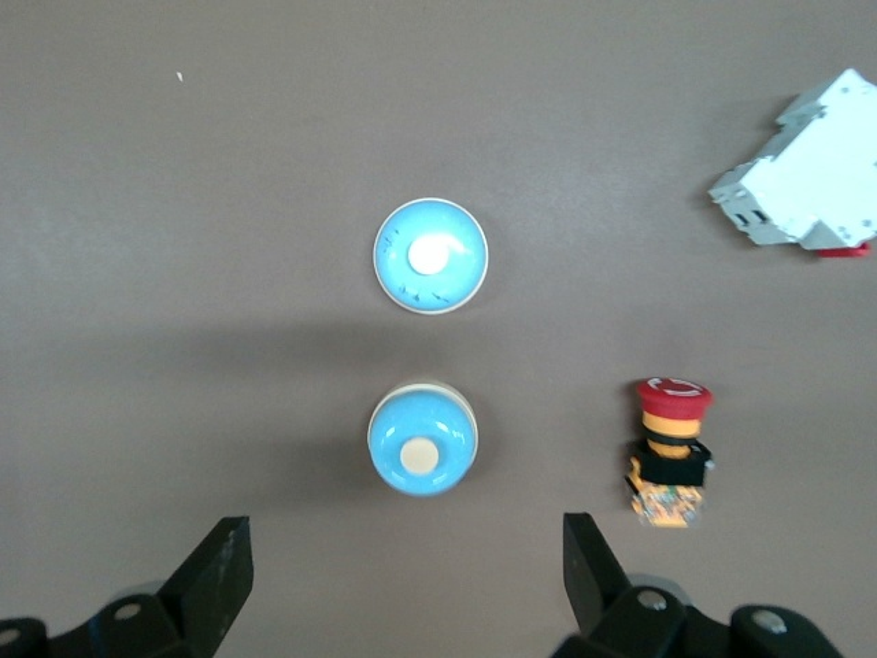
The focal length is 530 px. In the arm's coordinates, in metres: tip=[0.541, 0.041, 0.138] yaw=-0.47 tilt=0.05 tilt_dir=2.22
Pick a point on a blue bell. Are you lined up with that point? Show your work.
Blue bell: pixel (421, 440)
Spot straight below the gripper: (428, 423)
Error right in the image ≈ -0.004 m
Error up in the image ≈ -0.009 m
Image right, in the arm's axes = (cos(yaw), sin(yaw)) = (cos(-0.47), sin(-0.47)) = (0.892, -0.453)
Image up, in the arm's axes = (-sin(yaw), cos(yaw)) = (0.453, 0.892)
Move = error right × image right + error up × image up = -0.004 × (0.892, -0.453) + (-0.009) × (0.453, 0.892) = (-0.008, -0.006) m
Goal = tip + move = (0.541, 0.041) + (-0.008, -0.006) = (0.533, 0.035) m
Length of the move = √((-0.008)² + (-0.006)²) = 0.010 m
Lined up (within 0.02 m)? 0.010 < 0.02, so yes
